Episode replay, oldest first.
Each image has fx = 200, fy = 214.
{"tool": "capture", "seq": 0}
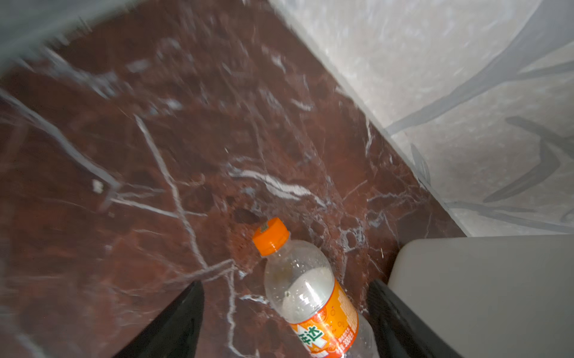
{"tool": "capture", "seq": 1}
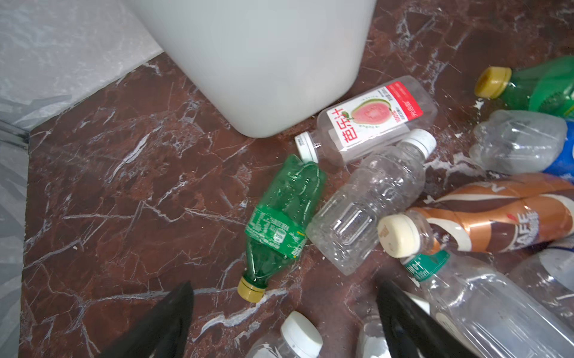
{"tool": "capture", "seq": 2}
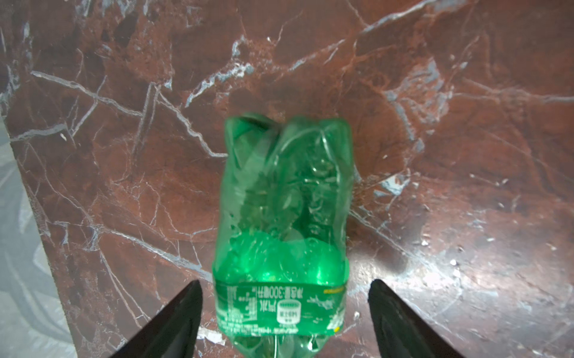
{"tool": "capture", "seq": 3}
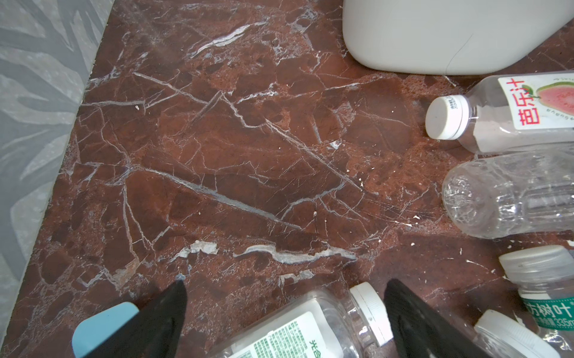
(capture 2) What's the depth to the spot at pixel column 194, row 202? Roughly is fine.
The depth is 15 centimetres.

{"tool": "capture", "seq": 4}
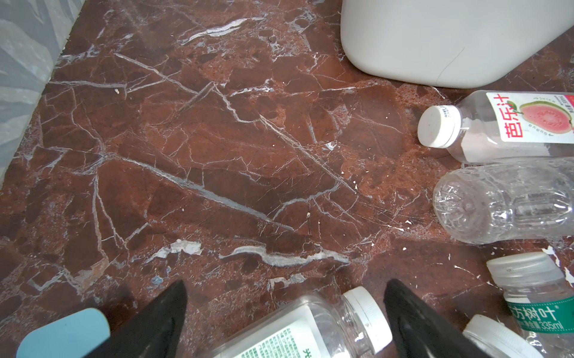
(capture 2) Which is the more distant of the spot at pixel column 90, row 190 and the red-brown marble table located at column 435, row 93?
The spot at pixel column 90, row 190, it's more distant.

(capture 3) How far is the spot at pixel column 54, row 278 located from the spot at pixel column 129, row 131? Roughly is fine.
About 18 centimetres apart.

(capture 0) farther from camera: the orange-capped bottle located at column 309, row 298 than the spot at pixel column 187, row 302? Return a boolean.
True

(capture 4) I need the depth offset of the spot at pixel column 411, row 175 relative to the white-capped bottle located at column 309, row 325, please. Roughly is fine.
8 centimetres more distance.

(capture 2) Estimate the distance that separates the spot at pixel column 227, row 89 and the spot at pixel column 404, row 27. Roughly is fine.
10 centimetres or so.

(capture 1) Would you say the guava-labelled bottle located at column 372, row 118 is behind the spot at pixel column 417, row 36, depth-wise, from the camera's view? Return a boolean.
False

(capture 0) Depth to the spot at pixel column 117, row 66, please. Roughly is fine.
18 centimetres.

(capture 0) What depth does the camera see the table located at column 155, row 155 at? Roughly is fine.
Maybe 18 centimetres.

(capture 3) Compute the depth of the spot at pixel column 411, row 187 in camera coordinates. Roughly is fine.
Depth: 21 centimetres.

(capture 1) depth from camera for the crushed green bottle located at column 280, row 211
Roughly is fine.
Around 23 centimetres.

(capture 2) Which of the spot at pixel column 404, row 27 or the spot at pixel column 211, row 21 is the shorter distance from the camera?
The spot at pixel column 404, row 27 is nearer the lens.

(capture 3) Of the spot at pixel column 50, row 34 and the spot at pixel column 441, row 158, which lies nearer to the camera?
The spot at pixel column 441, row 158 is the nearer one.

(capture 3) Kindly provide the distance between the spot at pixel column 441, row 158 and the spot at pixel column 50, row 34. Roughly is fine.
~60 centimetres

